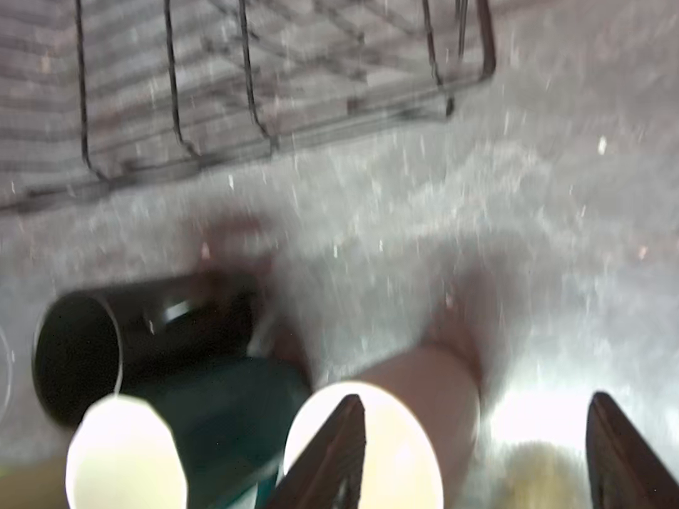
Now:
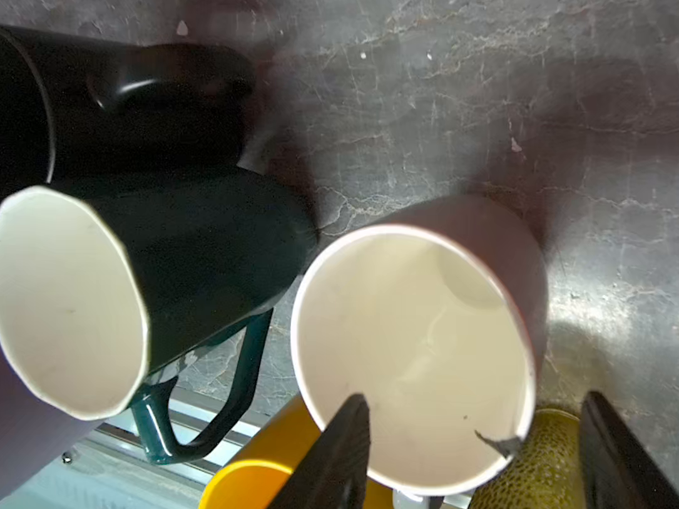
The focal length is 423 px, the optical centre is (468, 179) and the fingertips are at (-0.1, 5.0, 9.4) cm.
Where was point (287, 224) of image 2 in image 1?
[286, 392]
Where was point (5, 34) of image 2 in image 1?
[91, 293]
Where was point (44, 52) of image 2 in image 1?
[115, 299]
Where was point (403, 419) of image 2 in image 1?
out of view
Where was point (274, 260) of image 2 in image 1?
[276, 424]
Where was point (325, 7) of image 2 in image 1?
[306, 222]
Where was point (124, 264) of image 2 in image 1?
[173, 448]
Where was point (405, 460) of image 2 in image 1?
out of view
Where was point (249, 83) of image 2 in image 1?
[254, 289]
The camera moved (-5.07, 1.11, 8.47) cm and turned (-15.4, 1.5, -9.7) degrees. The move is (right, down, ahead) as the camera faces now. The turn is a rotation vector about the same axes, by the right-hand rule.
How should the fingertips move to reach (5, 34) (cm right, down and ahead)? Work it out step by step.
Same point in image 1: (91, 293)
Lens distortion: small, but non-square pixels can throw off triangulation
Depth by eye ≈ 16.8 cm
Right of the camera ≈ -18.5 cm
Down from the camera ≈ -5.4 cm
Offset = (right, down, depth) − fingertips = (-18.5, -5.4, 16.8) − (-0.1, 5.0, 9.4) = (-18.4, -10.4, 7.4) cm
Between the fingers? no
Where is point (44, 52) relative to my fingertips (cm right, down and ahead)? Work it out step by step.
Same point in image 1: (115, 299)
Lens distortion: small, but non-square pixels can throw off triangulation
Depth by eye ≈ 17.3 cm
Right of the camera ≈ -17.5 cm
Down from the camera ≈ -4.9 cm
Offset = (right, down, depth) − fingertips = (-17.5, -4.9, 17.3) − (-0.1, 5.0, 9.4) = (-17.4, -9.9, 7.9) cm
Between the fingers? no
